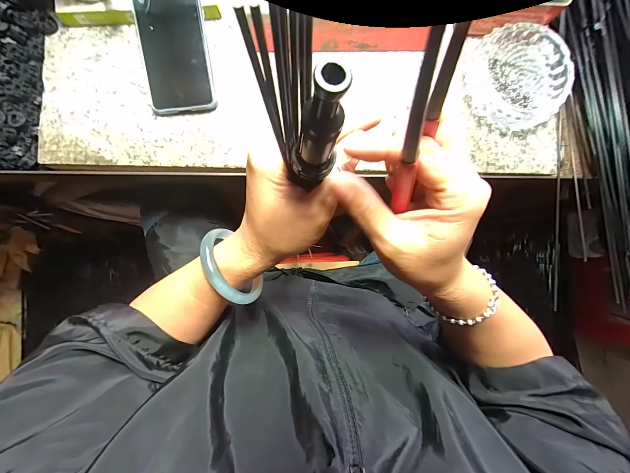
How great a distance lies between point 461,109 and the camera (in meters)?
0.35

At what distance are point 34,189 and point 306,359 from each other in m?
0.63

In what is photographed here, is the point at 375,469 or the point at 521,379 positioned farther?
the point at 521,379

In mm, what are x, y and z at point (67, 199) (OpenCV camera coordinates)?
(-552, -81, 608)

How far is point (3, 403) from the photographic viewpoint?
0.614 ft

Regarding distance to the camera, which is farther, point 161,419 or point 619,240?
point 619,240

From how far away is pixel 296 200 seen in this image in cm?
17.1

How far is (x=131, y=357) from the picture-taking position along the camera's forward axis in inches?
8.88

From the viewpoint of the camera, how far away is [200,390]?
193 millimetres

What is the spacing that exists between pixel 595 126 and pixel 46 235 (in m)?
1.45

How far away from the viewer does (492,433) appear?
199 millimetres

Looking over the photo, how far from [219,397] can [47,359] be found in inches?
5.43

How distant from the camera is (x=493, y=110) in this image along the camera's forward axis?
0.33 meters

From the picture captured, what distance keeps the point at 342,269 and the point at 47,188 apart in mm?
597

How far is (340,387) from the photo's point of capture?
0.22m

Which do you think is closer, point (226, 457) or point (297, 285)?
point (226, 457)

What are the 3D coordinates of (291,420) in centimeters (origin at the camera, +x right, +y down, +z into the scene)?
(-1.7, 13.6, 20.1)

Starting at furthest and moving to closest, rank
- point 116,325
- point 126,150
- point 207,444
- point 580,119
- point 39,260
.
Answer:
point 39,260, point 580,119, point 126,150, point 116,325, point 207,444

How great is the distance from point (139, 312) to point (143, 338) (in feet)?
0.08

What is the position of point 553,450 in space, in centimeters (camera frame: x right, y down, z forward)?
(17.9, 16.0, 20.4)

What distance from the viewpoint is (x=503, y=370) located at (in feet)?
0.81

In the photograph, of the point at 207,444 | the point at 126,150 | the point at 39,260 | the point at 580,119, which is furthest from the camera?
the point at 39,260

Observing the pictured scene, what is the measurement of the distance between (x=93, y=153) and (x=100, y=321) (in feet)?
0.66
